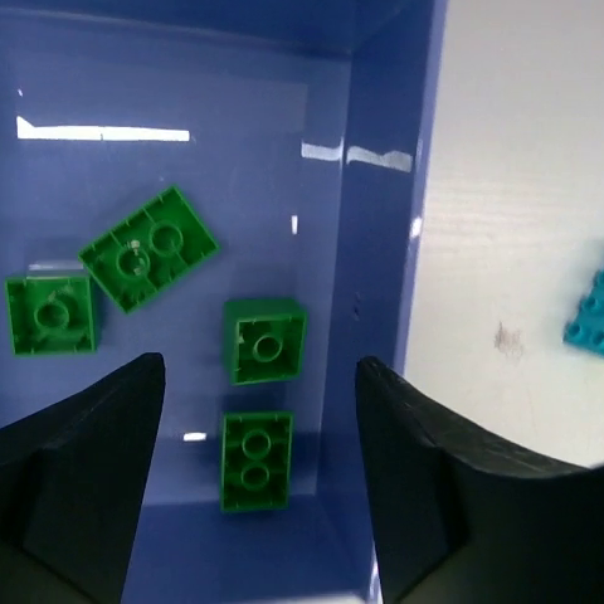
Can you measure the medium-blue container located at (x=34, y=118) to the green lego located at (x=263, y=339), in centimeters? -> 12.8
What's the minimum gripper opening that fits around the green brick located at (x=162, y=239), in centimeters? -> 3.0
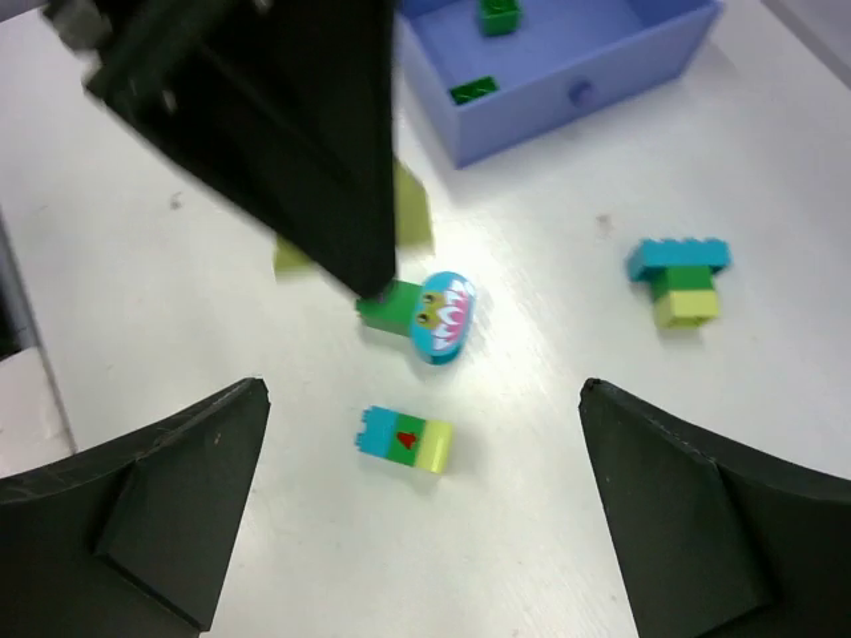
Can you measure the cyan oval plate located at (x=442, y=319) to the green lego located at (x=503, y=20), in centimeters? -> 28.5
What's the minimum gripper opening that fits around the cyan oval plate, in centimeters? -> 3.9
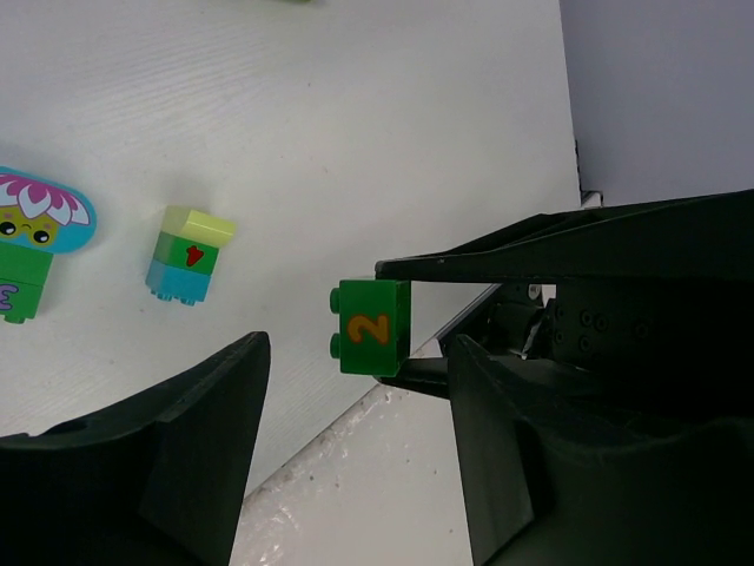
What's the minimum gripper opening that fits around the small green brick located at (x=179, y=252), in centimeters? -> 1.9
